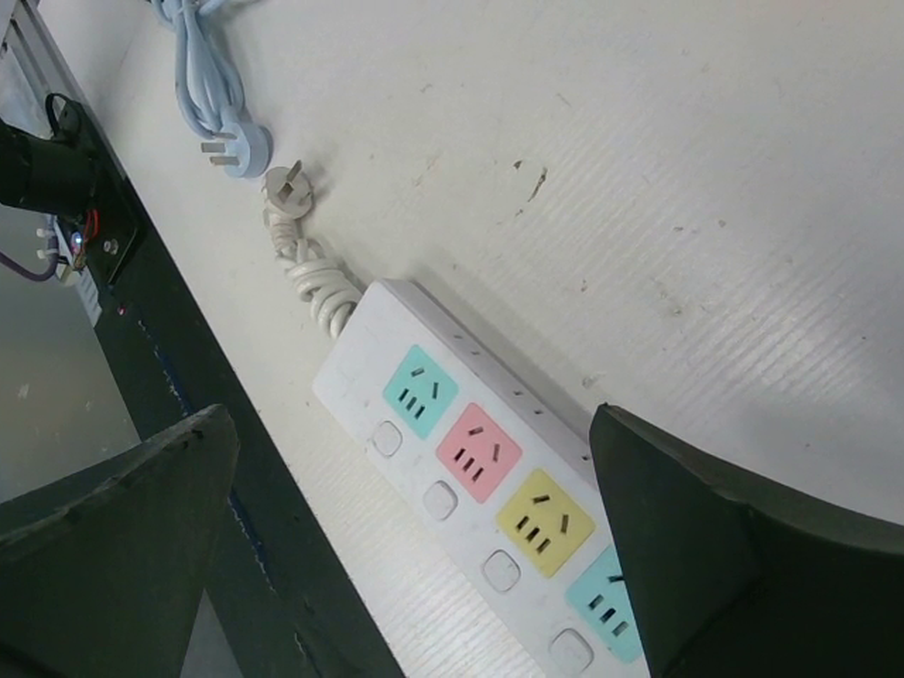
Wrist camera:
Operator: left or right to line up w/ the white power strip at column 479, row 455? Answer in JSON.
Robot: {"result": "right"}
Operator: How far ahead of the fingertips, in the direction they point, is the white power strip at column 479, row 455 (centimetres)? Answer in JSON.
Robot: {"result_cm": 5.5}
